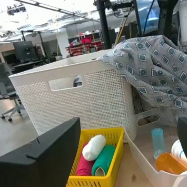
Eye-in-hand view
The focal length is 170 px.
**Question:** Where is the white tube seen at (92, 146) left-right relative to the gripper fingers, and how far? Round it.
**Answer:** 5 centimeters left.

**Question:** How far must the end effector travel sideways and vertically to aim directly at the red tube seen at (82, 167)? Round it.
**Answer:** 7 centimeters left and 18 centimeters down.

**Question:** Exercise: find the lateral displacement from the fingertips to the green tube seen at (103, 161). Round it.
**Answer:** 3 centimeters left.

